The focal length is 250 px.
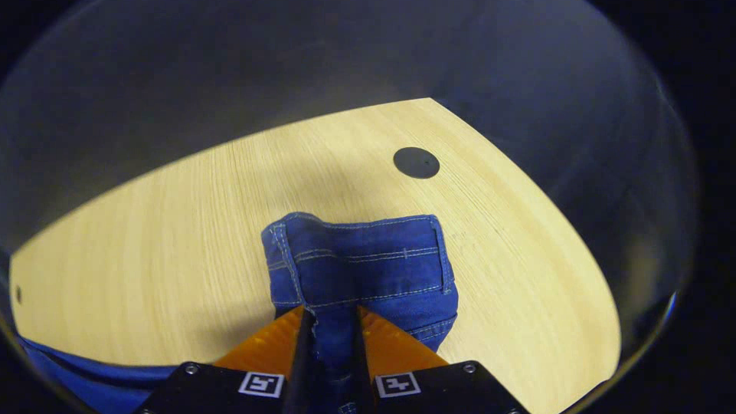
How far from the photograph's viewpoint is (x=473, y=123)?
460mm

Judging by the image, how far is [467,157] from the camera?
351mm

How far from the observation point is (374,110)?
40.3 cm

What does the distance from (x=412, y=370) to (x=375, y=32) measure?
33.8 centimetres

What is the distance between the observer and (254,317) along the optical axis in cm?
17.7

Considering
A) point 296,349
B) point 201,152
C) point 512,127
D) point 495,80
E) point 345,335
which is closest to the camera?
point 296,349

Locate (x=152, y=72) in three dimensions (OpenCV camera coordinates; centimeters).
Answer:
(-19.7, -15.2, 12.8)

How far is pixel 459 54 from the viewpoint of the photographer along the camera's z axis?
305mm

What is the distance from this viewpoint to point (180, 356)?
132mm

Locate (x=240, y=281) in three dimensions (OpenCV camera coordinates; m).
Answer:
(-0.116, 0.080, 0.196)

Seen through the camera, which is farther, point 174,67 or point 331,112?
point 331,112

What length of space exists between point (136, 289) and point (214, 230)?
5.07 inches

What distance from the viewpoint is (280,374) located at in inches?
2.45

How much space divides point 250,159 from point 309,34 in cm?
20.2

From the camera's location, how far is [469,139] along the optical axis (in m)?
0.386

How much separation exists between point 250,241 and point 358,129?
24.9 centimetres

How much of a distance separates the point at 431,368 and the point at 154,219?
1.096 feet

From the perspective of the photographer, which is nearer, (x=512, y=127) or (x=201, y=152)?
(x=201, y=152)

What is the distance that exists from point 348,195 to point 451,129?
0.826ft

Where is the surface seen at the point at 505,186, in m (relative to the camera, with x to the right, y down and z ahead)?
(0.204, -0.033, 0.321)

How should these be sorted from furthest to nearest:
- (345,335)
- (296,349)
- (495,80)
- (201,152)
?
(495,80) > (201,152) > (345,335) > (296,349)

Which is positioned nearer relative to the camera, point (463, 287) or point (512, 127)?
point (463, 287)

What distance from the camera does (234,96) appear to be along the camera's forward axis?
22.7 cm
